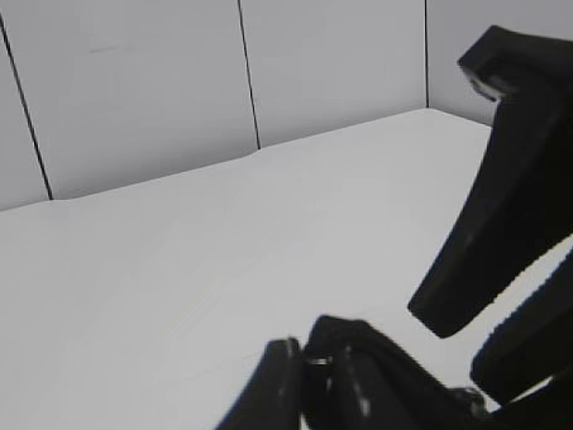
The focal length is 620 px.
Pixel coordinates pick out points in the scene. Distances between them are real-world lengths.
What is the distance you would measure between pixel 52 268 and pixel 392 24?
0.545 metres

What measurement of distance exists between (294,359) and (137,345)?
405 millimetres

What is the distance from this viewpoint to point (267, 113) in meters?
0.833

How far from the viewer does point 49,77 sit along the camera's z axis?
27.93 inches

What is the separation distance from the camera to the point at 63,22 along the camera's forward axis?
0.695 meters

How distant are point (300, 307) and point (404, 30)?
1.715 ft

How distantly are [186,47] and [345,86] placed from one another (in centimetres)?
23.3

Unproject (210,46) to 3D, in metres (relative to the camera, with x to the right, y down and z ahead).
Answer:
(-0.093, -0.206, 0.766)

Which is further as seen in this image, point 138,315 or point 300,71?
point 300,71

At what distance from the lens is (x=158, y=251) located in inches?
24.95

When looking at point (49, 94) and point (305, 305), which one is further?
point (49, 94)

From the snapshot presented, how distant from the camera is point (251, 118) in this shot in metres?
0.821

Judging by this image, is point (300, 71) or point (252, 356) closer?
point (252, 356)

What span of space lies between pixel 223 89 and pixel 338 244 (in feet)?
1.010

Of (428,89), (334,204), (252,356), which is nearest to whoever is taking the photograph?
(252,356)

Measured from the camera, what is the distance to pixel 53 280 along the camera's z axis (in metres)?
0.609

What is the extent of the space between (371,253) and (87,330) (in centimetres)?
25.2

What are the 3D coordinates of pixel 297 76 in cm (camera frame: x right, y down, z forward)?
(1.5, -18.5, 83.2)

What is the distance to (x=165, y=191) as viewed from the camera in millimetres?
789

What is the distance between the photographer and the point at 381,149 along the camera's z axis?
2.665 ft

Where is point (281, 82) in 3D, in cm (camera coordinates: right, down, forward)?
(-0.7, -17.5, 82.6)

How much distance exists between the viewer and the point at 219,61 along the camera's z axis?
0.778 m

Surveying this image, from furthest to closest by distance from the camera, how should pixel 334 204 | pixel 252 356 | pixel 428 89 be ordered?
pixel 428 89 > pixel 334 204 > pixel 252 356
